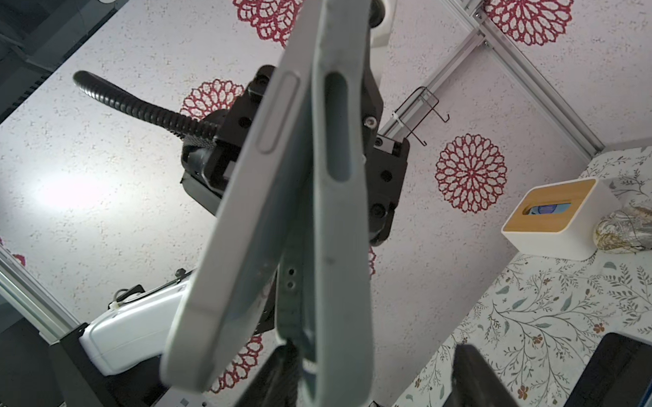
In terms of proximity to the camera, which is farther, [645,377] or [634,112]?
[634,112]

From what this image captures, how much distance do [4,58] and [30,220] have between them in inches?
90.02

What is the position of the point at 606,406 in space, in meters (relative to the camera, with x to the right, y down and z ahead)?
(0.287, 0.195, 0.308)

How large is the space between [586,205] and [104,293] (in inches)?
35.76

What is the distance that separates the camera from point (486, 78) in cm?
69.4

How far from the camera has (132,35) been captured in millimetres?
734

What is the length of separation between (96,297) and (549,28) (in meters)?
1.027

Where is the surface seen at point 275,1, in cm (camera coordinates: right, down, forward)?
(-10.7, -41.6, 71.4)

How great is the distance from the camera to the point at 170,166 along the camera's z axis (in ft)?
2.421

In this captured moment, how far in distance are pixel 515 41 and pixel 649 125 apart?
11.99 inches

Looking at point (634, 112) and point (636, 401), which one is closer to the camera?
point (636, 401)

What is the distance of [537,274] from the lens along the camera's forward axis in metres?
0.541

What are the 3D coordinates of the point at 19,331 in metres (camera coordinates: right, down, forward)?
(-0.644, 0.252, 0.845)

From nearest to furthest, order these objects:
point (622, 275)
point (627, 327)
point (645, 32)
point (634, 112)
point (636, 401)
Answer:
point (636, 401), point (627, 327), point (622, 275), point (645, 32), point (634, 112)

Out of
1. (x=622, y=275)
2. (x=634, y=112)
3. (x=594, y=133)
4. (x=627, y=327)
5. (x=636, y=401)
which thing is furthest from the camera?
(x=594, y=133)

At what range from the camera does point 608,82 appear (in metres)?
0.526

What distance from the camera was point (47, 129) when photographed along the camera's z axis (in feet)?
2.460

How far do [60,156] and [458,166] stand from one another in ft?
2.722

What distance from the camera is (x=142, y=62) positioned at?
0.734 metres

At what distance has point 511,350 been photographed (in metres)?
0.479

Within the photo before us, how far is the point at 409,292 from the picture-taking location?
723 mm

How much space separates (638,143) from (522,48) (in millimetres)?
295
